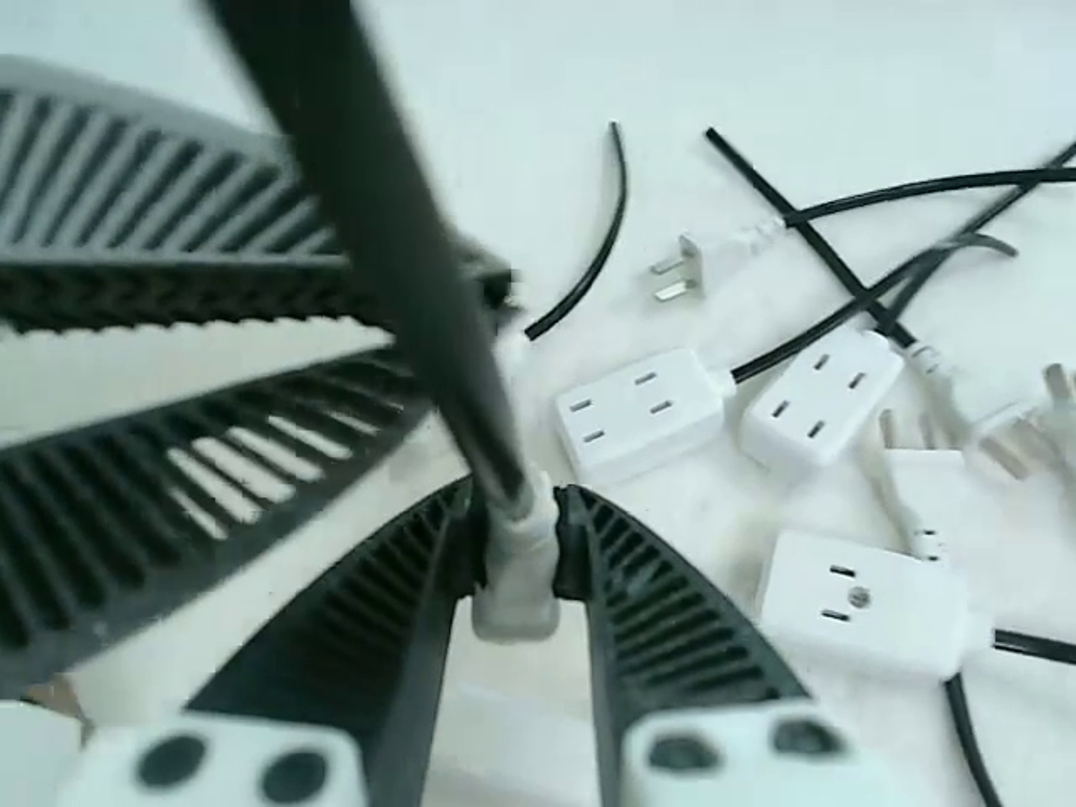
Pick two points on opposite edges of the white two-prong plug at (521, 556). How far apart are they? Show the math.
True span ≈ 1.2 cm
Opposite edges: (486, 556), (559, 556)
Span in the image = 559 - 486 = 73 px
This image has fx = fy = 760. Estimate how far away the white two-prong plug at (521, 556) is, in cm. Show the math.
Distance = focal length × true span / span in the image = 760 × 1.2 / 73 = 12.5 cm
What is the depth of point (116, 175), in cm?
7.7
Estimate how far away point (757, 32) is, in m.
0.359
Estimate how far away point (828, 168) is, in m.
0.306
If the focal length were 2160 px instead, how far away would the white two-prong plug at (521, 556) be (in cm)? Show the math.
Distance = focal length × true span / span in the image = 2160 × 1.2 / 73 = 35.5 cm
